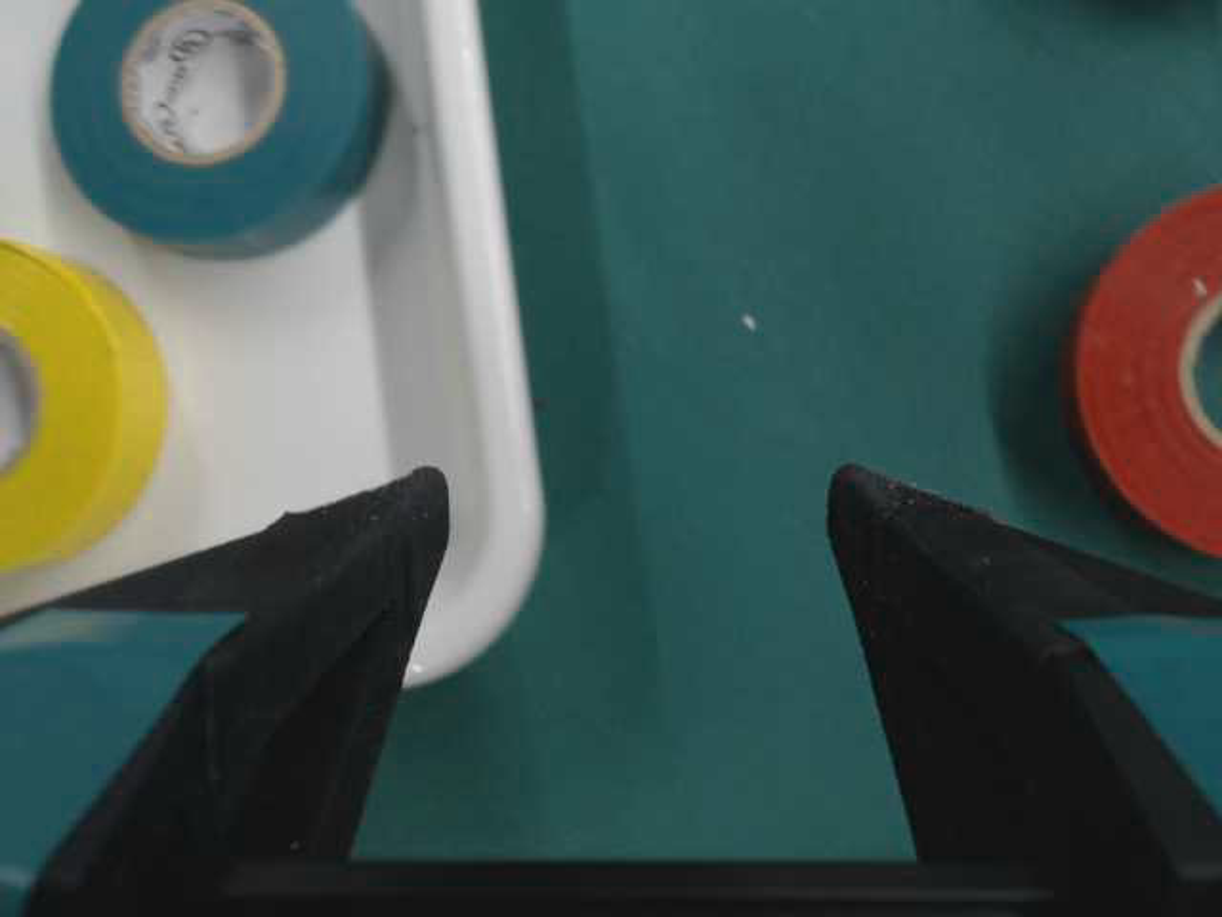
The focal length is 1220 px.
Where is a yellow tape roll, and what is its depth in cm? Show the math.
Pixel: (86, 348)
Opposite edges: (84, 270), (84, 547)
Size in the image = 547 - 270 = 277 px
Real size ≈ 6.2 cm
Depth = focal length × real size / size in the image = 1220 × 6.2 / 277 = 27.3 cm
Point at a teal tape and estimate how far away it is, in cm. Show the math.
Pixel: (243, 205)
Opposite edges: (54, 128), (380, 128)
Size in the image = 380 - 54 = 326 px
Real size ≈ 7.2 cm
Depth = focal length × real size / size in the image = 1220 × 7.2 / 326 = 26.9 cm
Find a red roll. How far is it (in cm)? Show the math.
Pixel: (1152, 310)
Opposite edges: (1147, 226), (1147, 518)
Size in the image = 518 - 226 = 292 px
Real size ≈ 5.6 cm
Depth = focal length × real size / size in the image = 1220 × 5.6 / 292 = 23.4 cm
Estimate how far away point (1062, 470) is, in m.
0.248
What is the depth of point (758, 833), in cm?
25.3
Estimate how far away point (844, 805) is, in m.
0.251
